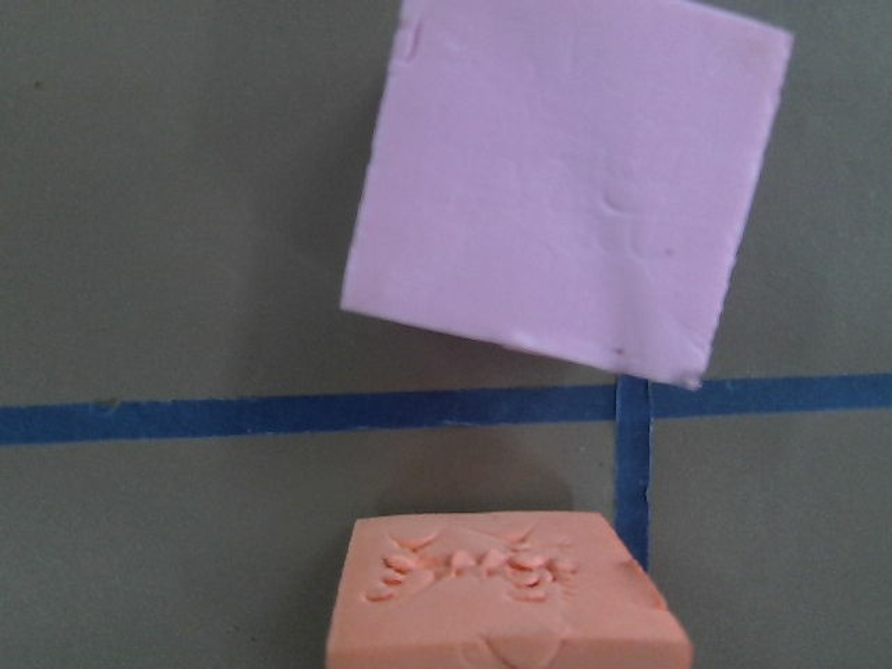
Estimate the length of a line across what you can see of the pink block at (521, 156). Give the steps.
True span ≈ 6.1 cm
Edge pixels: (377, 123), (748, 209)
Apparent span = √((748 − 377)² + (209 − 123)²) = 381 px
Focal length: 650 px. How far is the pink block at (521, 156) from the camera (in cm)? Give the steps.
Depth = focal length × true span ÷ apparent span = 650 × 6.1 ÷ 381 = 10.4 cm
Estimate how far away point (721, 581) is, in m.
0.179
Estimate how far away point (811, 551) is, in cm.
18.0
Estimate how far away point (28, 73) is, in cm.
14.8
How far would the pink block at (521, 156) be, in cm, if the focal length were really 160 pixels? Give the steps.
Depth = focal length × true span ÷ apparent span = 160 × 6.1 ÷ 381 = 2.6 cm
